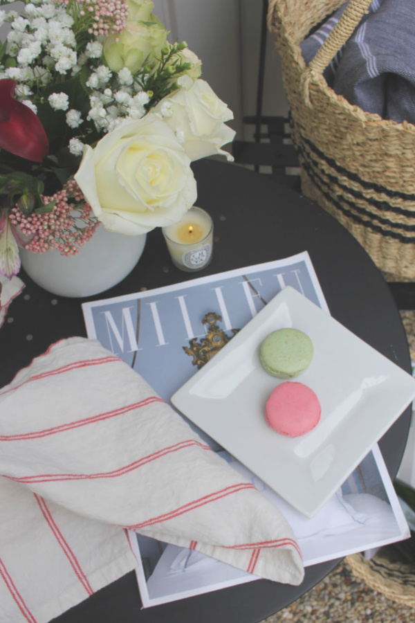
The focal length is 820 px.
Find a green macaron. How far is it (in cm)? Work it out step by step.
Position in the image: (286, 352)
Edges: (261, 361), (312, 343)
Size in pixels = sqrt((312 - 261)**2 + (361 - 343)**2) = 54 px
Physical size ~ 4.5 cm
Depth = focal length * physical size / size in pixels = 820 * 4.5 / 54 = 68.3 cm
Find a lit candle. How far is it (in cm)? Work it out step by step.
Position in the image: (190, 240)
Edges: (186, 271), (196, 206)
Size in pixels = sqrt((196 - 186)**2 + (271 - 206)**2) = 66 px
Physical size ~ 5.8 cm
Depth = focal length * physical size / size in pixels = 820 * 5.8 / 66 = 72.1 cm
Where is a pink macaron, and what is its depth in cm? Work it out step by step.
Position in the image: (292, 409)
Edges: (265, 410), (320, 408)
Size in pixels = sqrt((320 - 265)**2 + (410 - 408)**2) = 55 px
Physical size ~ 4.4 cm
Depth = focal length * physical size / size in pixels = 820 * 4.4 / 55 = 65.6 cm
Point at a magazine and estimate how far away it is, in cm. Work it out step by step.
Position in the image: (176, 360)
Edges: (171, 285), (306, 565)
Size in pixels = sqrt((306 - 171)**2 + (565 - 285)**2) = 311 px
Physical size ~ 26.7 cm
Depth = focal length * physical size / size in pixels = 820 * 26.7 / 311 = 70.4 cm
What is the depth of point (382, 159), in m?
0.724
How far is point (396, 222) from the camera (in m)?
0.798
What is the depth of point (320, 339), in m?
0.697
